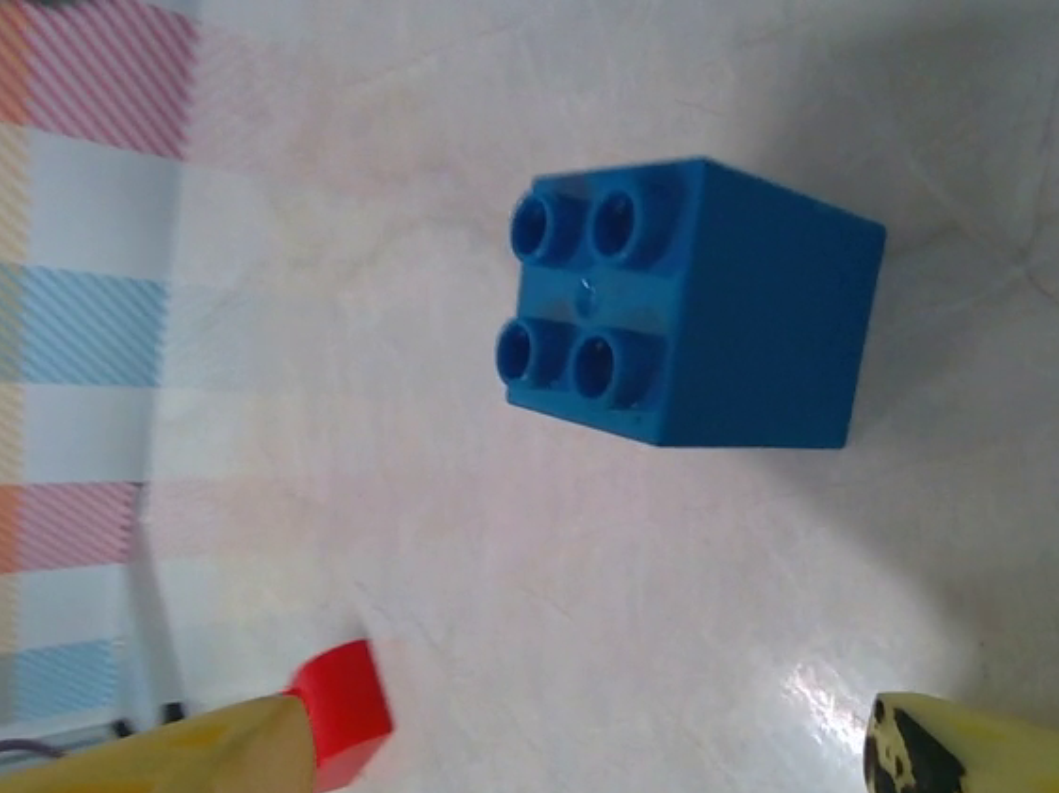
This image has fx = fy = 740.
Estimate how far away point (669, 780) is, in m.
0.13
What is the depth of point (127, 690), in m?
0.62
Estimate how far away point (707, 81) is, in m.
0.13
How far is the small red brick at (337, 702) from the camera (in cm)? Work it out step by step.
Real span ≈ 4.0 cm
Endpoints: (323, 653), (359, 772)
Span in the image = √((359 - 323)² + (772 - 653)²) = 124 px
Depth = focal length · real span / span in the image = 740 · 4.0 / 124 = 23.9 cm
